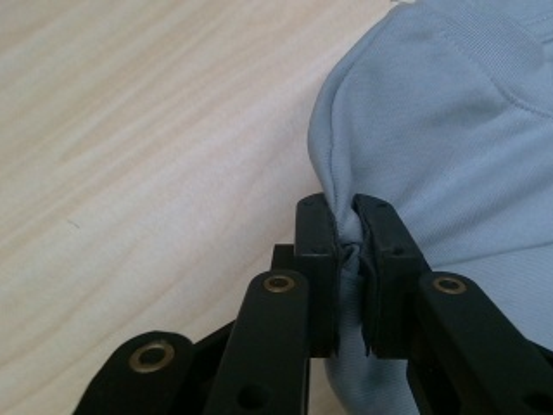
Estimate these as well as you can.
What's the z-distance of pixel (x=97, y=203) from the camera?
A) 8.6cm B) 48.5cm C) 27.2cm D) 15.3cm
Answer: D
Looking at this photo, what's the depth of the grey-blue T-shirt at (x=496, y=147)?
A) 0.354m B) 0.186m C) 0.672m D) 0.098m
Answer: D
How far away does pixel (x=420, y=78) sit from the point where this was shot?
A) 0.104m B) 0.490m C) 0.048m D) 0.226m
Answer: A
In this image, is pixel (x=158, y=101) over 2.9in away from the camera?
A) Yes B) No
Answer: A
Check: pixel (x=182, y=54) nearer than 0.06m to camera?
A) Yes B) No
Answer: B
